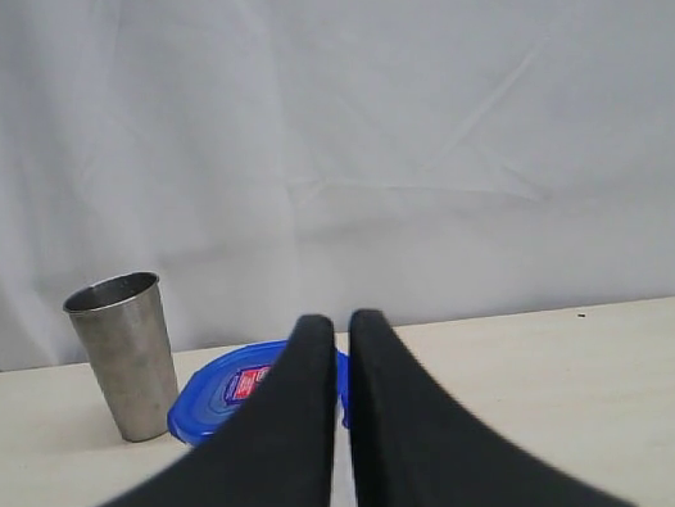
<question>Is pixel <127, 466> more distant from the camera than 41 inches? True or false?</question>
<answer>False.</answer>
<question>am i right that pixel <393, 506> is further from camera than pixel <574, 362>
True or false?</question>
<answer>False.</answer>
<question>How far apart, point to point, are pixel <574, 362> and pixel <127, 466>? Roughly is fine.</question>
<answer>About 16 inches, straight-line.</answer>
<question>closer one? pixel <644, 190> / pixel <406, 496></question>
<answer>Pixel <406, 496> is the nearer one.</answer>
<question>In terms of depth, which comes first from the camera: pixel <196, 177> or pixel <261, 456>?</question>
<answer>Closer: pixel <261, 456></answer>
